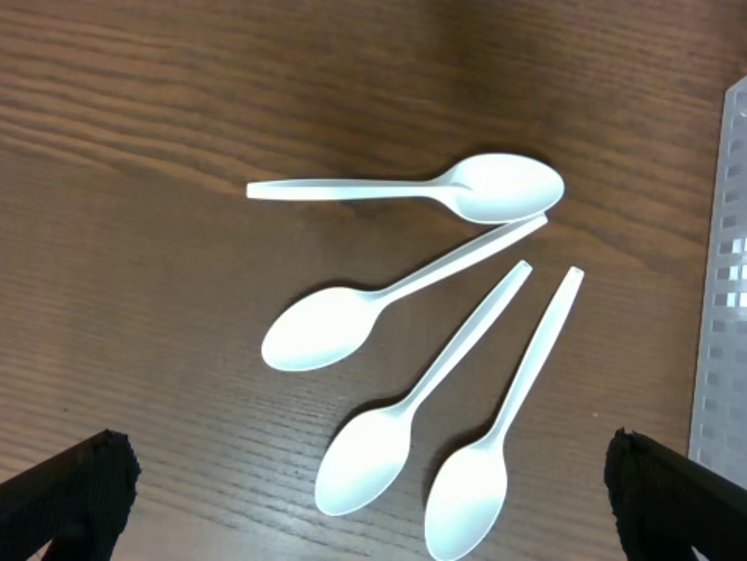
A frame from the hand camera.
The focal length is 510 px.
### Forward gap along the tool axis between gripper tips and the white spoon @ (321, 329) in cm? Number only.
15.9

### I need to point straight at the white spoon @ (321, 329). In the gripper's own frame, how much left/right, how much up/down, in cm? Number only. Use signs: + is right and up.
[-2.2, -6.9]

